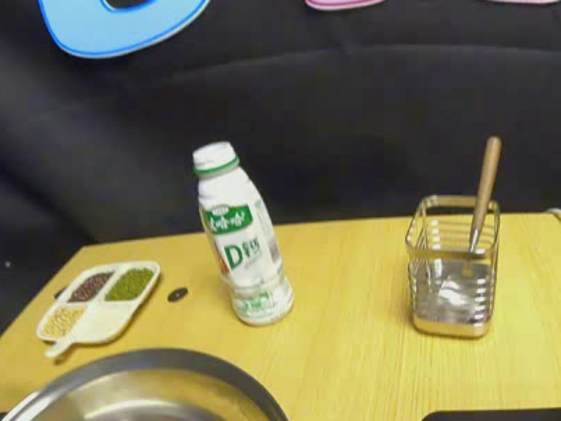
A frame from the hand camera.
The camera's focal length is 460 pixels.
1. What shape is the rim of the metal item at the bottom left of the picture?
Round
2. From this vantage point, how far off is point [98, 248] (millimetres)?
762
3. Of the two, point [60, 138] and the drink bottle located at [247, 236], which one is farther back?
point [60, 138]
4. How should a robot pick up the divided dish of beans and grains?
Keep it level while lifting so that the contents don't spill.
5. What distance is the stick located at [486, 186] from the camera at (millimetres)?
391
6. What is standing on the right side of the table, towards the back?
A metal utensil holder
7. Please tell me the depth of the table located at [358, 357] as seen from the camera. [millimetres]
376
